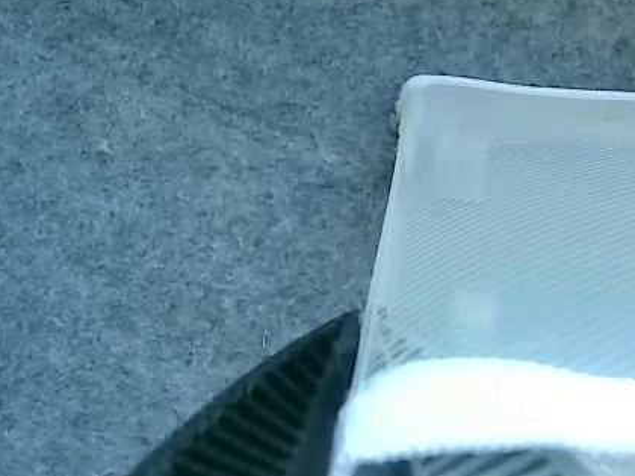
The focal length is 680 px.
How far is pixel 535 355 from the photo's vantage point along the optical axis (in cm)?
23.2

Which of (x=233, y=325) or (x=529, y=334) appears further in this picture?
(x=233, y=325)

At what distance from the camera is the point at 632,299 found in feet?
0.762

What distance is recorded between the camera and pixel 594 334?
0.756 ft

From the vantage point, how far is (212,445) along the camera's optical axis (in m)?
0.097

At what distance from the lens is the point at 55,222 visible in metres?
0.282

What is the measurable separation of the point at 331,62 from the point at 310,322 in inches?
4.12

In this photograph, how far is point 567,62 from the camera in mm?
267

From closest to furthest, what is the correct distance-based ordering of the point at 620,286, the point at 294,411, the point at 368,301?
1. the point at 294,411
2. the point at 620,286
3. the point at 368,301

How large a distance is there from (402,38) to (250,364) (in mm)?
144

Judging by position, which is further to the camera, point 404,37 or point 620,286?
point 404,37

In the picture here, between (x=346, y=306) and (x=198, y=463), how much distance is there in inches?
7.02

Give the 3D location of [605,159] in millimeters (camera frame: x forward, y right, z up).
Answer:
(249, 108, 30)

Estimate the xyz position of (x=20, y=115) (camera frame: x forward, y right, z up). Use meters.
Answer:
(0.286, -0.118, 0.049)

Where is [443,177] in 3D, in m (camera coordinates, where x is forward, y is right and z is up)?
(0.257, 0.048, 0.023)

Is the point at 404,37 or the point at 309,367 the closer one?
the point at 309,367

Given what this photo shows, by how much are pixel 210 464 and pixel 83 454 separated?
0.204 m

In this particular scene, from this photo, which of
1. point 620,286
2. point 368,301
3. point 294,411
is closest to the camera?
point 294,411

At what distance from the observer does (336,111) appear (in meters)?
0.275

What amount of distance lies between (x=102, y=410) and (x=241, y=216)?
0.302ft

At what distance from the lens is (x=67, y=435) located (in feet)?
0.908

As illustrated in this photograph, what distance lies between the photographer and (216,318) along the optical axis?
0.274 m

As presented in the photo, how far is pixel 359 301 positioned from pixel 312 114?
0.077 m
